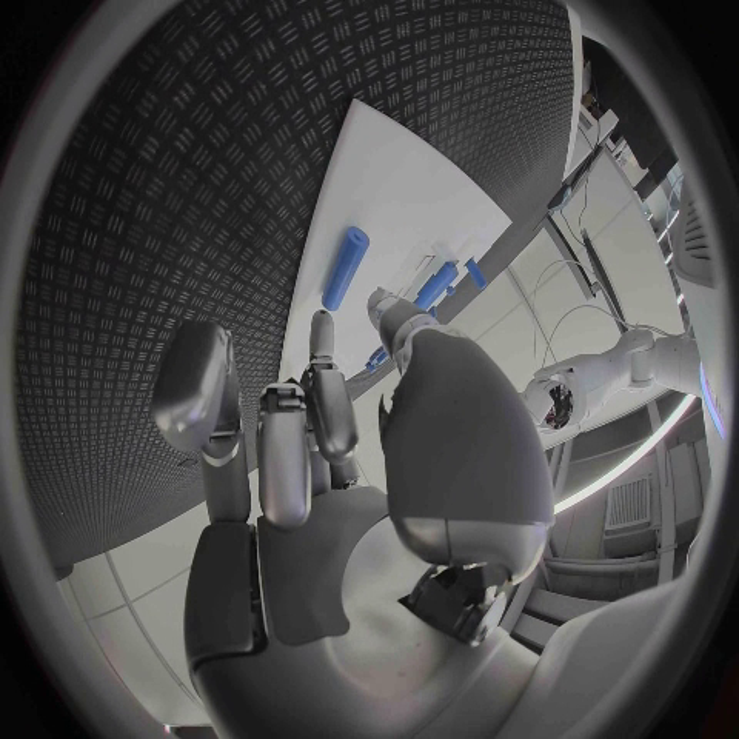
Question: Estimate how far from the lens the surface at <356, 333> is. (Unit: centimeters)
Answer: 25.2 centimeters

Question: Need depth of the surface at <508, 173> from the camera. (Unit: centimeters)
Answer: 15.2 centimeters

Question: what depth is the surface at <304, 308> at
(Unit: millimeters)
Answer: 141 millimeters

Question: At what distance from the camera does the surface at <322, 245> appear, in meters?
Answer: 0.106 meters

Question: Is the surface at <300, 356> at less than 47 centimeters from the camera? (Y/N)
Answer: Y

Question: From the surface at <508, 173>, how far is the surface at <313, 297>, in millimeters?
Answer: 233 millimeters

